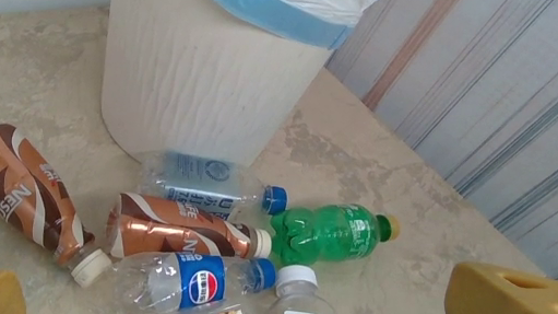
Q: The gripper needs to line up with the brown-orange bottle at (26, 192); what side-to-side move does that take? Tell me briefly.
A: Just about 17.3 centimeters left.
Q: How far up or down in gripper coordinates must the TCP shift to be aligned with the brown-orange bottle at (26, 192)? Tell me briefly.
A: Shift 13.3 centimeters down.
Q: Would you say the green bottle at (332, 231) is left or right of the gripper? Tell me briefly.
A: Right, no doubt.
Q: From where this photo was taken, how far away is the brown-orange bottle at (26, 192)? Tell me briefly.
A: Looks like 35.9 centimeters.
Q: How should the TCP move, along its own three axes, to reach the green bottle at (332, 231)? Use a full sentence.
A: Move the gripper 10.7 centimeters right, 21.7 centimeters down and 28.3 centimeters forward.
